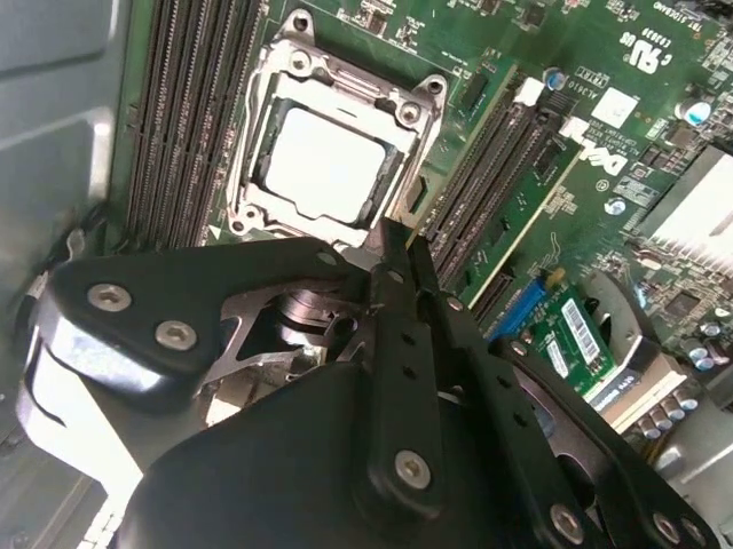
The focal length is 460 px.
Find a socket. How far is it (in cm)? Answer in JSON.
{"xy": [325, 160], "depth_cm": 19.0}
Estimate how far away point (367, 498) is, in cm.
6.3
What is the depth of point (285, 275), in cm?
10.4
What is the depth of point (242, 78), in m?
0.181
